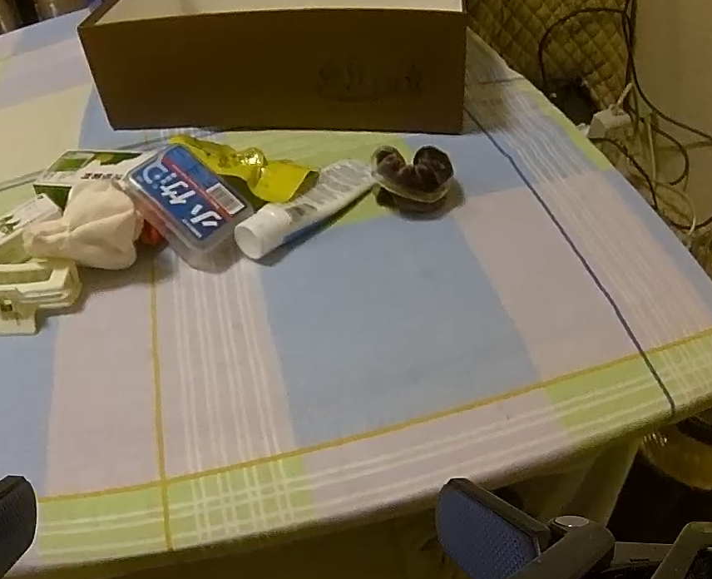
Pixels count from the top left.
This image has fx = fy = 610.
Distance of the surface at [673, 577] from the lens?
I'd say 0.070 metres.
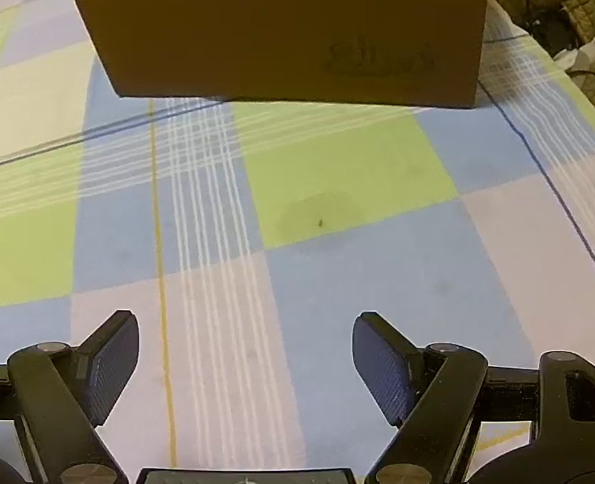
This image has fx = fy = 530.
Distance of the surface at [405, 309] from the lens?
I'd say 0.338 metres.
